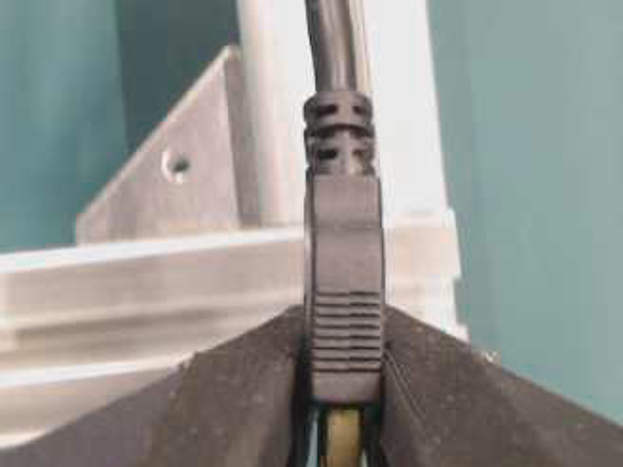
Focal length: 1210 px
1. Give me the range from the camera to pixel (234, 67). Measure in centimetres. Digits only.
19.3
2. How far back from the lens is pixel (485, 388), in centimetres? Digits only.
11.0
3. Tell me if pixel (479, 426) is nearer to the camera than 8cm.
No.
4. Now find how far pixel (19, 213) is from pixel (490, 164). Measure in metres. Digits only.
0.083
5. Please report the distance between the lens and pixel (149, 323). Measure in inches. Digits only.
7.5
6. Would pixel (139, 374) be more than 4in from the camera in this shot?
Yes.
